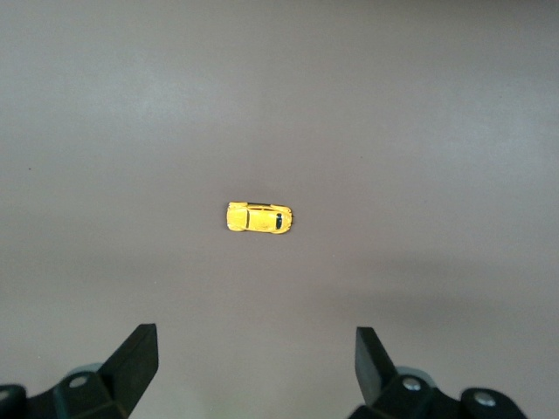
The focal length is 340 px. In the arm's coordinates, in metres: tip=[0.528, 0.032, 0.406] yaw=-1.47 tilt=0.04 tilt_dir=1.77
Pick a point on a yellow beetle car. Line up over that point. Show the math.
Yellow beetle car: pixel (272, 218)
Spot straight below the gripper: (282, 219)
Offset right in the picture ≈ -0.015 m
Offset up in the picture ≈ 0.003 m
Picture right, in the arm's axes = (cos(yaw), sin(yaw)) = (cos(-1.47), sin(-1.47)) = (0.101, -0.995)
Picture up, in the arm's axes = (-sin(yaw), cos(yaw)) = (0.995, 0.101)
Move = offset right × picture right + offset up × picture up = -0.015 × (0.101, -0.995) + 0.003 × (0.995, 0.101) = (0.001, 0.015) m
New position = tip + move = (0.528, 0.032) + (0.001, 0.015) = (0.529, 0.047) m
Length of the move = √(0.001² + 0.015²) = 0.015 m
Lined up to begin with (within 0.02 m)? 0.015 < 0.02, so yes
